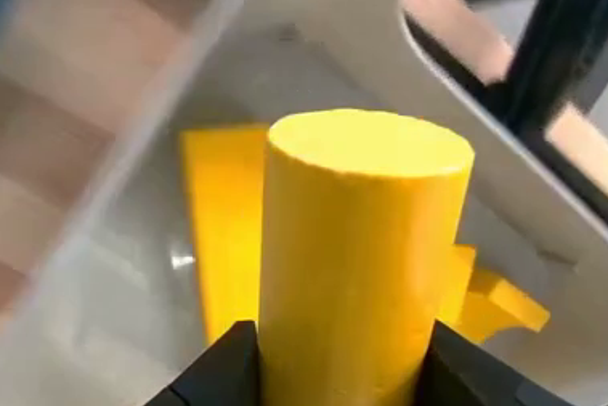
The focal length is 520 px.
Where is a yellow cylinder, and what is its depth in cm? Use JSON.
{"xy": [368, 169], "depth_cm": 6.8}
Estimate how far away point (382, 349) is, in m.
0.080
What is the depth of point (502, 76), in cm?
19.3
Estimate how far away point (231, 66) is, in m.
0.178
